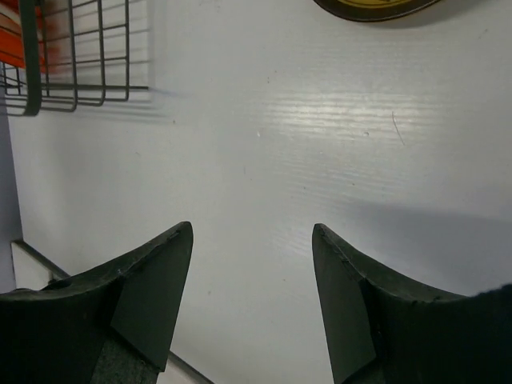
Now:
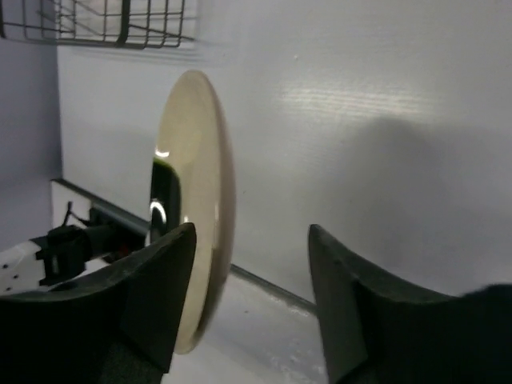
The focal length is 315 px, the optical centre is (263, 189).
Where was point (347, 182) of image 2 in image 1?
hidden
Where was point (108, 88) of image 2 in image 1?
[60, 142]
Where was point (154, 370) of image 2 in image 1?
on the gripper
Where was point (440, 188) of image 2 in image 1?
hidden
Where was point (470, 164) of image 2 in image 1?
out of view
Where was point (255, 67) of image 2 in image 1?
[222, 128]
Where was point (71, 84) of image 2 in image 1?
[24, 135]
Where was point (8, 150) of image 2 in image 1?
out of view
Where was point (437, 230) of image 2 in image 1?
out of view
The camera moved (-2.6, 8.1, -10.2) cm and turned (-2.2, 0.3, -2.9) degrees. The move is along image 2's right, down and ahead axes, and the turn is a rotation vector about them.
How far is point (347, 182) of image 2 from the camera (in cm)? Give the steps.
Match in image 1: hidden, so can't triangulate
Depth ≈ 33.5 cm
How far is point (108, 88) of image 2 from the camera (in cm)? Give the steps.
Match in image 1: (60, 142)
Lens distortion: small
With the camera's turn undone = (60, 142) rotated by (2.2, -0.3, 2.9) degrees = (59, 119)
Parallax in x = 59 - 108 = -49 px
Pixels from centre = 59 - 263 = -204 px
Depth = (focal length × move right - pixels from centre × move ahead) / parallax = (315 × (-2.6) - (-204) × (-10.2)) / (-49) = (-819 - 2080.8) / (-49) = -2899.8 / (-49) = 59.2 cm
